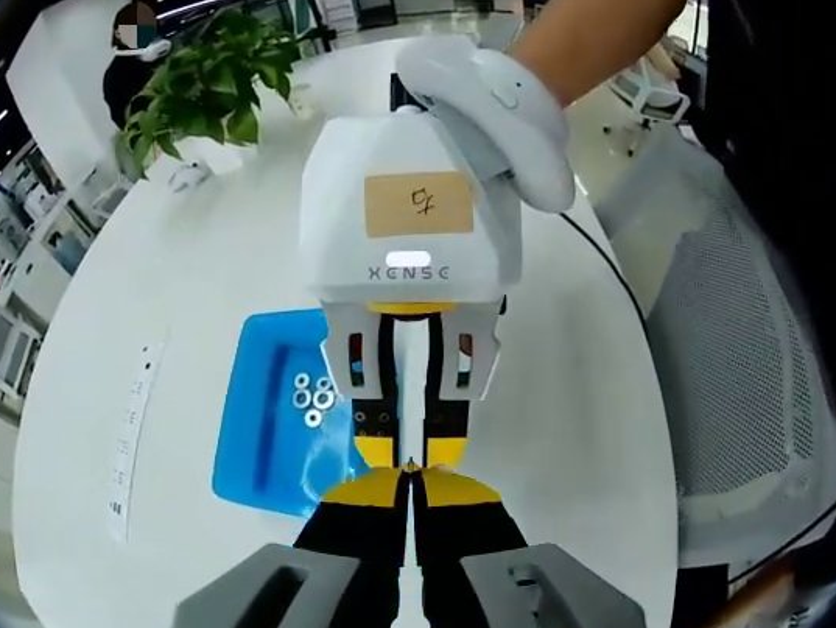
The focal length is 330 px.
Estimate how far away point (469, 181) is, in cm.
7.3
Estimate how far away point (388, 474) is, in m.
0.111
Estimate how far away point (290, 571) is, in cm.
4.9
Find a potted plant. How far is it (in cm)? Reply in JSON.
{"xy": [200, 97], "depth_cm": 37.5}
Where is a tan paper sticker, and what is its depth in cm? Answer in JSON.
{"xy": [430, 201], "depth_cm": 7.3}
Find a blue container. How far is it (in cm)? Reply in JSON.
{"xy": [274, 463], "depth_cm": 25.6}
